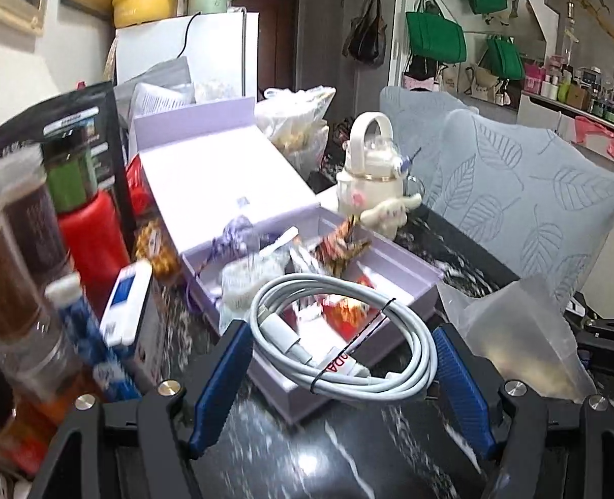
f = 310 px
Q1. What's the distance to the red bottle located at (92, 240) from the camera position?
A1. The camera is 26.8 centimetres from the red bottle located at (92, 240).

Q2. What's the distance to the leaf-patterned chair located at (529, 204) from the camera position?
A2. The camera is 49.0 centimetres from the leaf-patterned chair located at (529, 204).

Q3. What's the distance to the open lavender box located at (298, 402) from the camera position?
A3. The camera is 23.6 centimetres from the open lavender box located at (298, 402).

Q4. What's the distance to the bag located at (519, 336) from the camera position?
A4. The camera is 9.4 centimetres from the bag located at (519, 336).

